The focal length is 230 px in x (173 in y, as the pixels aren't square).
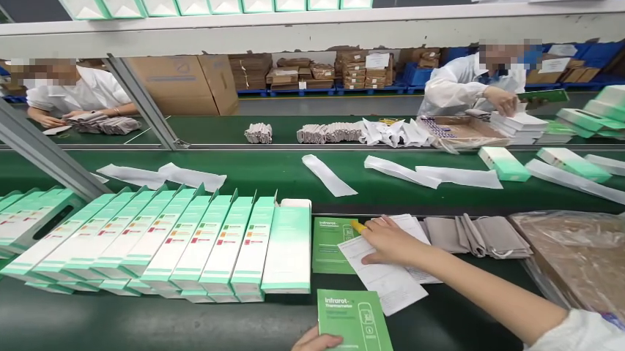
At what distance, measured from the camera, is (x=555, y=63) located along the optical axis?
2.43 metres

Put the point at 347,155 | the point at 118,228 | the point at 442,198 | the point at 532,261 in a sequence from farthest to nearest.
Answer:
1. the point at 347,155
2. the point at 442,198
3. the point at 532,261
4. the point at 118,228

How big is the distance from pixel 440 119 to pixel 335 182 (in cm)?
68.7

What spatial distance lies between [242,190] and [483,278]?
22.16 inches

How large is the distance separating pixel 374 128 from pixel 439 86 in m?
0.37

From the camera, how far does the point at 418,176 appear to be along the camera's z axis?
0.67 meters

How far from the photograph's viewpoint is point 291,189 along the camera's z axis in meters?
0.68

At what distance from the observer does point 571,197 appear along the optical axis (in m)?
0.64

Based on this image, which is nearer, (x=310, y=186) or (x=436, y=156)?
(x=310, y=186)

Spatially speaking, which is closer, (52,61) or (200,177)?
(200,177)

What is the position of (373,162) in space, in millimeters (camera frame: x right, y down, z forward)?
(187, -54, 700)

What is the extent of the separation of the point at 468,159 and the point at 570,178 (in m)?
0.24

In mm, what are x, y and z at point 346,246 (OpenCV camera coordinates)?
(70, 195, 500)

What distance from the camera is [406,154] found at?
2.626 ft

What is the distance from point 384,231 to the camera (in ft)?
1.47

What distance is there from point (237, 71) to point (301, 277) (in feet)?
11.07

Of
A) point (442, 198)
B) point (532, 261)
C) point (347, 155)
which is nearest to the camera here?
point (532, 261)

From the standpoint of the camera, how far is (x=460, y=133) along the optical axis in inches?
36.16

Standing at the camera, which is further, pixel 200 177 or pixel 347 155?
pixel 347 155

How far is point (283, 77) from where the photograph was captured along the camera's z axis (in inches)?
114.29

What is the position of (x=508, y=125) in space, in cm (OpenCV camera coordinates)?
(69.8, -23.6, 80.1)

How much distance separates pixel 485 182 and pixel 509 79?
0.82 metres

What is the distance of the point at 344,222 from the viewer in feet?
1.81
